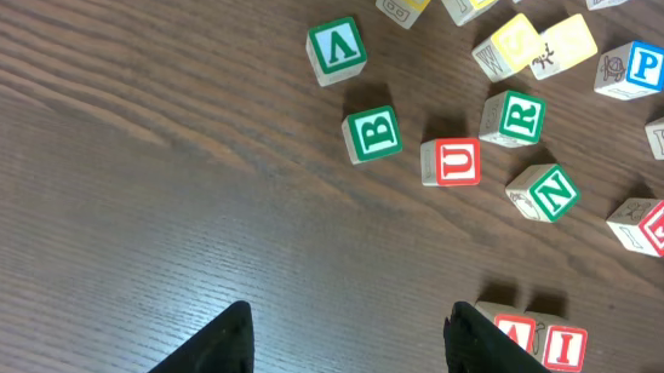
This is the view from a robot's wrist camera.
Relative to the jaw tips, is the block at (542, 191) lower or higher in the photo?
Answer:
Higher
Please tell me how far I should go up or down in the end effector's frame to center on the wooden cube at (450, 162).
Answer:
Down 26 mm
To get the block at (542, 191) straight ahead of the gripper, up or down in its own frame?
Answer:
Down
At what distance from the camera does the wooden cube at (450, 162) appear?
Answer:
254 mm
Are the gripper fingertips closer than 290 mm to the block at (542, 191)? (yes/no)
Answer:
Yes
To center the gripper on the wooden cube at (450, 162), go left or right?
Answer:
Right
